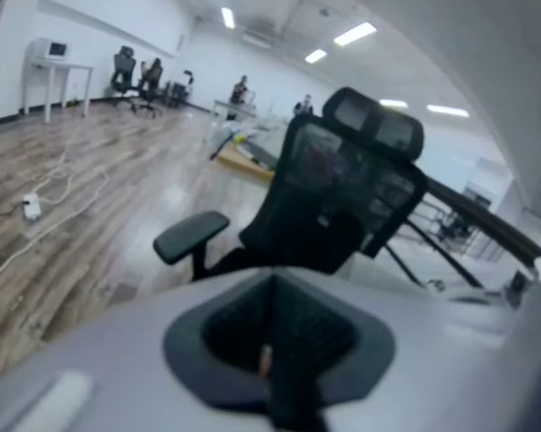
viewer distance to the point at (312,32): 3.41 meters
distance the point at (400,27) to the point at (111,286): 2.73 meters
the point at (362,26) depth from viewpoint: 1.96 meters
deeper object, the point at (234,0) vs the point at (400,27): the point at (234,0)
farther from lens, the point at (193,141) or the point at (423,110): the point at (423,110)
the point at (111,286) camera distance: 0.78 meters
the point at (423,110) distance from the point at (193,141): 6.07 meters
